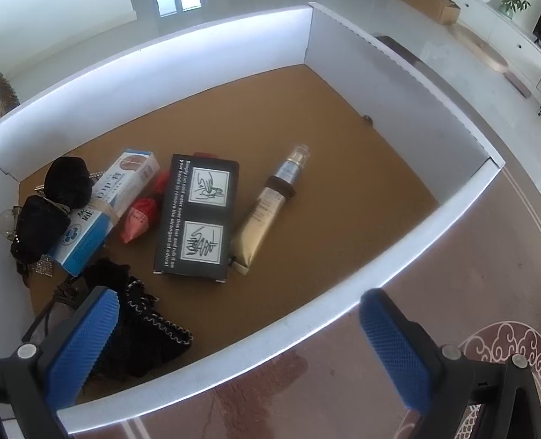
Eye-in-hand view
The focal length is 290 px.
Determine whether point (413, 47) or the red pouch at (140, 220) is closer to the camera.
the red pouch at (140, 220)
which of the black box at (198, 217) and the glossy brown table at (442, 259) does the camera see from farther away
the glossy brown table
Depth to the gold pump tube at (269, 212), please.
approximately 0.269 m
Who is nearer to the camera, point (430, 138) or the blue-and-white carton at (110, 207)?
the blue-and-white carton at (110, 207)
depth from camera for point (329, 350)
approximately 0.229 m
depth from camera for point (332, 62)
approximately 0.343 m
